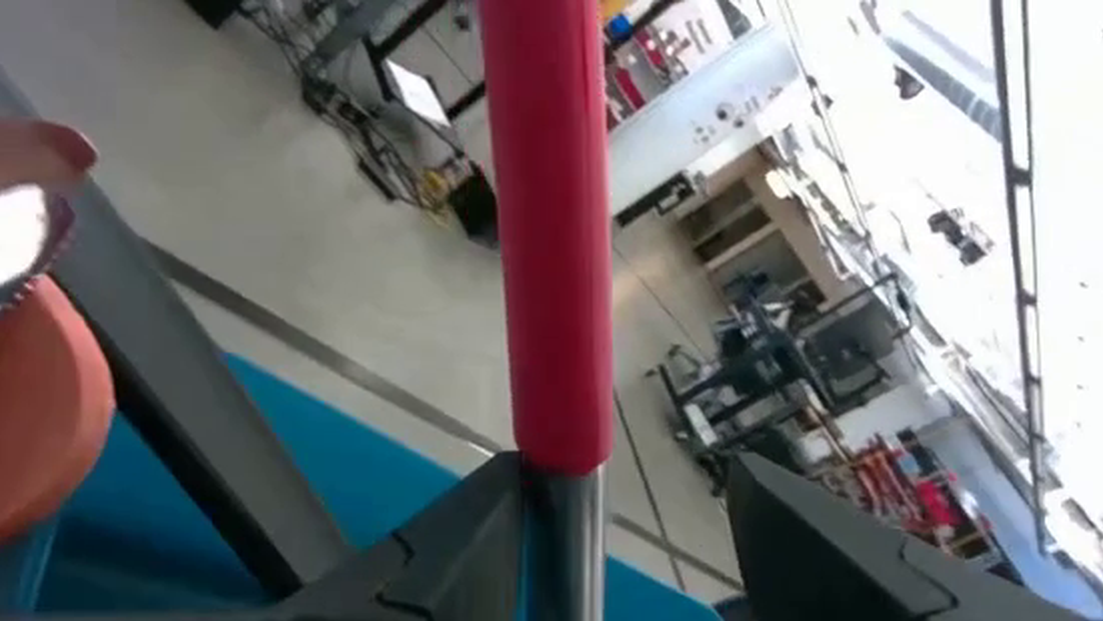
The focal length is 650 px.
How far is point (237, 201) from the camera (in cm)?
172.5
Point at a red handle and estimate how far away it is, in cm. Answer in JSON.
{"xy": [545, 81], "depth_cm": 7.9}
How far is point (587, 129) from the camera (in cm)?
8.1
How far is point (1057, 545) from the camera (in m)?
4.817
